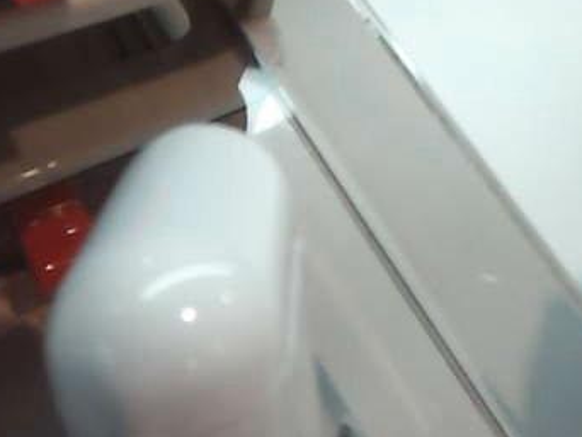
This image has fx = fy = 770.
Check the photo: how much farther is point (x=324, y=242) than point (x=268, y=419) in inches? A rough figure will do. Roughly 6 inches farther from the camera.
Check the photo: how much farther is point (x=201, y=5) than point (x=51, y=33) in inches? A rough figure will do. Roughly 2 inches farther from the camera.
Check the photo: how much farther is point (x=276, y=82) than point (x=514, y=254) in inches? A rough figure will do. Roughly 2 inches farther from the camera.
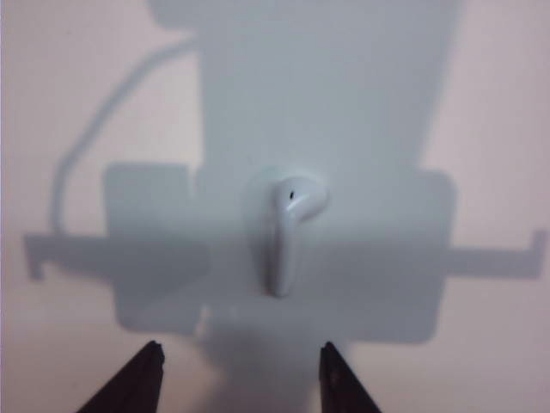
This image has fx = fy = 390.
Check the photo: how much farther is point (x=102, y=313) than point (x=347, y=69) in inches? A rough figure will do. Roughly 1 inch farther from the camera.
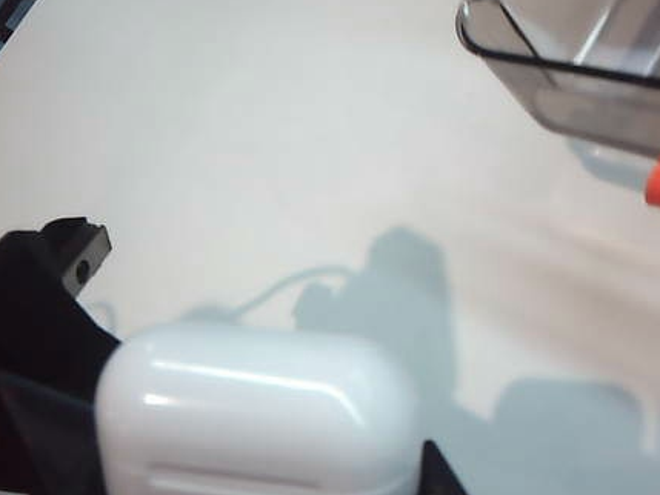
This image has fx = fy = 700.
Check the photo: how much farther is point (x=206, y=171) than point (x=316, y=286) in inches? A rough figure will do. Roughly 3 inches farther from the camera.
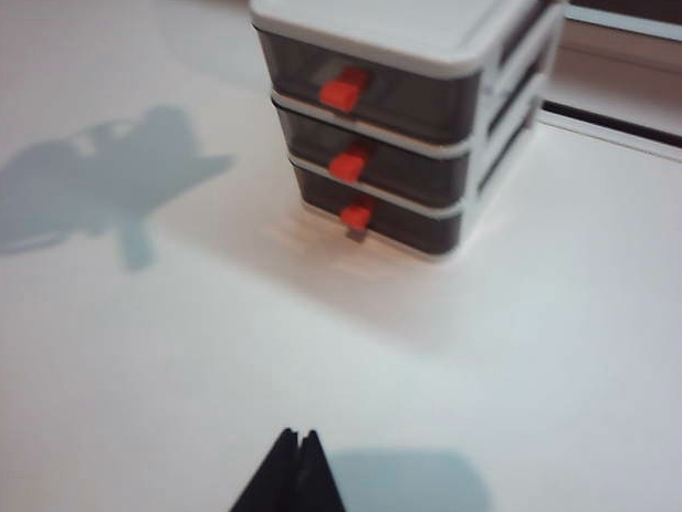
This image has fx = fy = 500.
Check the photo: how much farther is point (x=79, y=100) than point (x=630, y=332) in inches? A rough figure will do. Roughly 8 inches farther from the camera.
